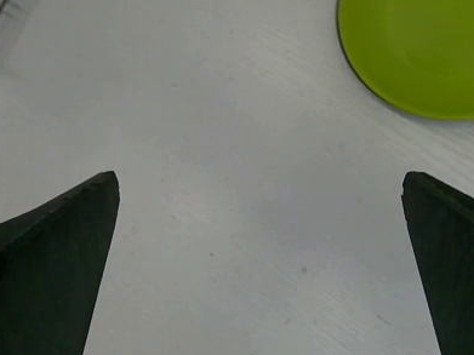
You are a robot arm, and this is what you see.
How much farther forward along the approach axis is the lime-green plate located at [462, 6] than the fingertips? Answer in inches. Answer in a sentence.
Moving straight along its axis, the tool tip reaches the level of the lime-green plate located at [462, 6] after 7.2 inches.
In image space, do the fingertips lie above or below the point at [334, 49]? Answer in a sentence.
In the image, the fingertips are below the point at [334, 49].
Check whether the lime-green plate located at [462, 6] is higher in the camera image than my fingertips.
Yes.
